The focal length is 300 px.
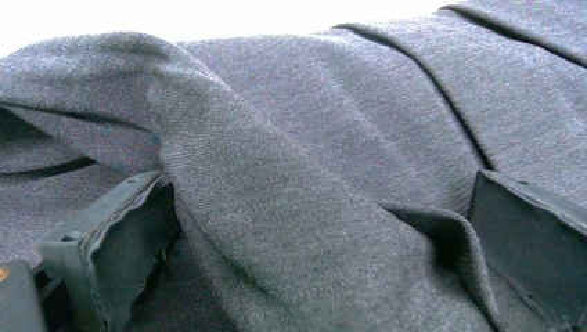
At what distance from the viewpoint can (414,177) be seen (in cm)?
10.3

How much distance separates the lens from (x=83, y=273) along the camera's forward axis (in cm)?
5.8

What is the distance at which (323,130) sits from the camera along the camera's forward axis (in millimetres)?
108

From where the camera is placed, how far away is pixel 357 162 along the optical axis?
0.103 metres

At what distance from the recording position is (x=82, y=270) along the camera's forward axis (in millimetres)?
58

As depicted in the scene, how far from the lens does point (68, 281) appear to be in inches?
2.31
